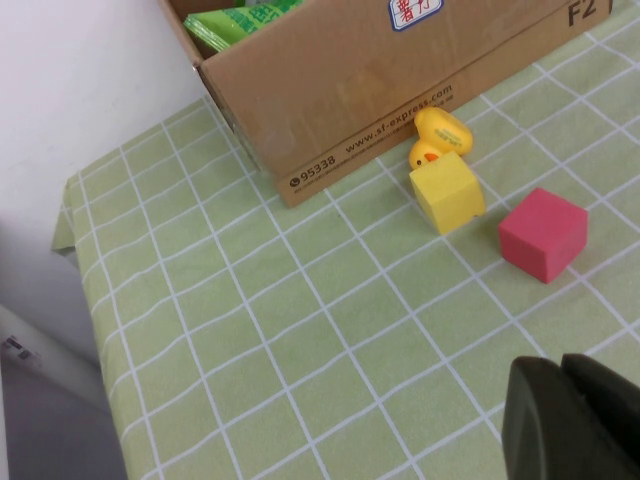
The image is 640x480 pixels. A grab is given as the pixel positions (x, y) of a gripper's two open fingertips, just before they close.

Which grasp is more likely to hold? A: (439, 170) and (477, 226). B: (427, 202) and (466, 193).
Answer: A

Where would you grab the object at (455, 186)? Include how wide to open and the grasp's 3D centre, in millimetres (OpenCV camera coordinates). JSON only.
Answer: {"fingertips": [[411, 220], [485, 183]], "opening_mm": 59, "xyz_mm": [97, -33, 445]}

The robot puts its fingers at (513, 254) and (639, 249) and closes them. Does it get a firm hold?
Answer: No

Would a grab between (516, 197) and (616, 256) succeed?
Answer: Yes

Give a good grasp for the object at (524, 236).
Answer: [[477, 246], [615, 238]]

